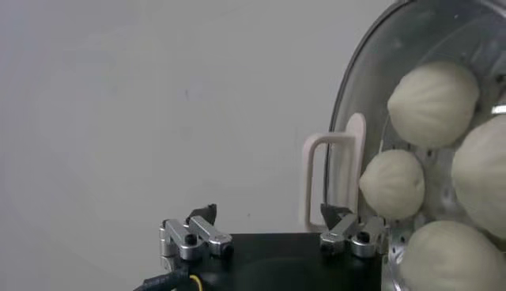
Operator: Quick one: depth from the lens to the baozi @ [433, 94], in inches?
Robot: 8.5 in
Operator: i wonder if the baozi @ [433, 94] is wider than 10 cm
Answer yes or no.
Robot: no
